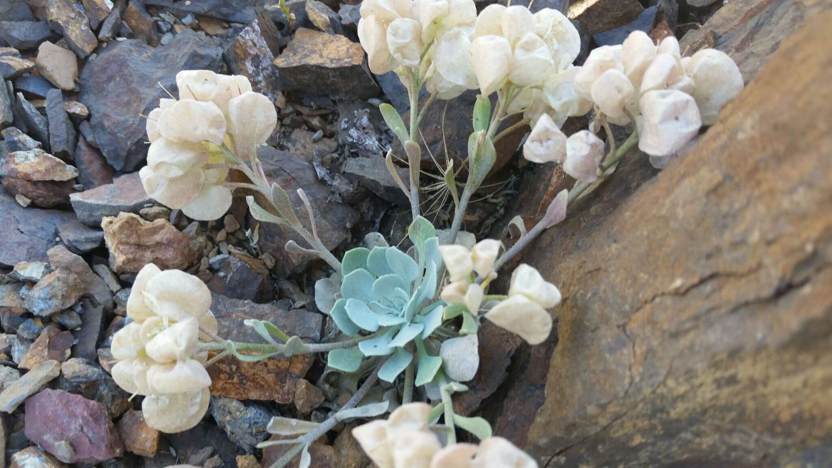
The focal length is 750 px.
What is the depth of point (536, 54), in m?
0.164
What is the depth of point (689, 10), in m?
0.251
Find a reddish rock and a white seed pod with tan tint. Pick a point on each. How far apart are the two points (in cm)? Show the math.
Reddish rock: at (72, 427), depth ~ 18.0 cm
White seed pod with tan tint: at (713, 81), depth ~ 15.1 cm
Offset in the image plane ~ 16.2 cm
Depth offset = 18.0 - 15.1 = 2.9 cm
Distance = sqrt(offset in the image plane**2 + depth offset**2) = sqrt(16.2**2 + 2.9**2) = 16.5 cm
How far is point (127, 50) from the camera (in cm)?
23.5
